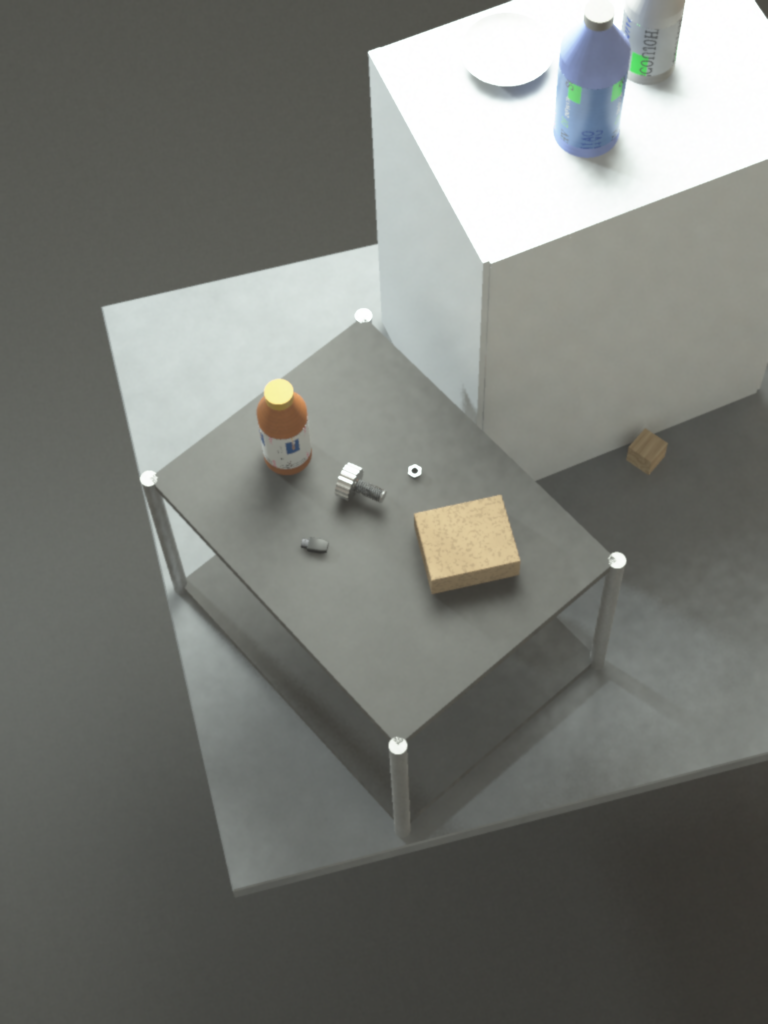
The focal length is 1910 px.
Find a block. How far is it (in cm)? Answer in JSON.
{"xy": [646, 451], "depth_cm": 238.9}
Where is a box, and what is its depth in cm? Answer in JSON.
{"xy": [466, 544], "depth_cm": 201.1}
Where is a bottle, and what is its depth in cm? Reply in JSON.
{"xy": [591, 83], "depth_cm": 186.3}
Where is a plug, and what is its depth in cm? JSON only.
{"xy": [315, 545], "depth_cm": 204.5}
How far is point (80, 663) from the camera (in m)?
3.32
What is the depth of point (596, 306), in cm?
208.5
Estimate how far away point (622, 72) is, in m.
1.87
